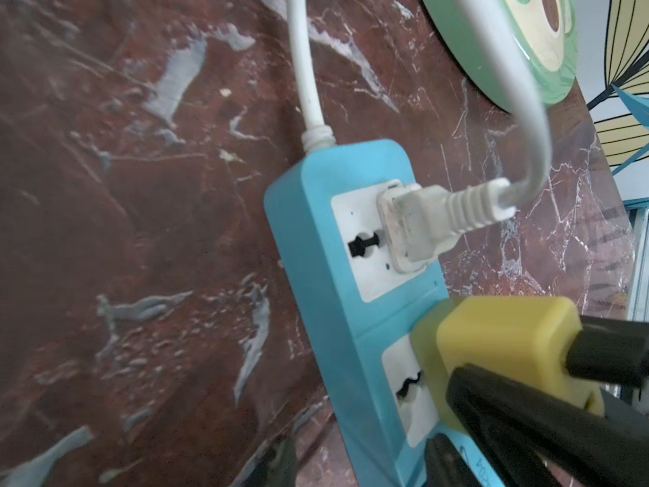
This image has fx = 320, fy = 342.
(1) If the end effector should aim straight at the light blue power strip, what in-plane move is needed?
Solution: 0.2 centimeters to the left, then 2.7 centimeters up.
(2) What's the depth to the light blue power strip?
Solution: 9.9 centimeters.
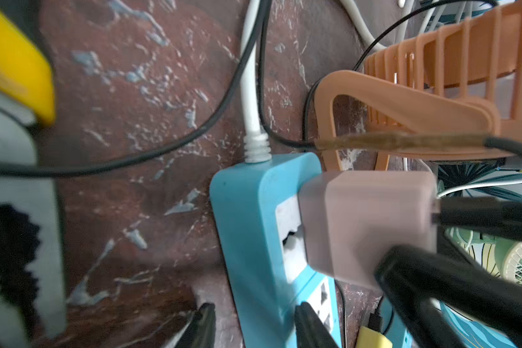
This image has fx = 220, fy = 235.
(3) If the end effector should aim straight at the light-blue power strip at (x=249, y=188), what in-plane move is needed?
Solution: 0.2 centimeters to the left, then 5.1 centimeters up.
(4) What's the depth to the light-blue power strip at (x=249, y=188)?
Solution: 8.2 centimeters.
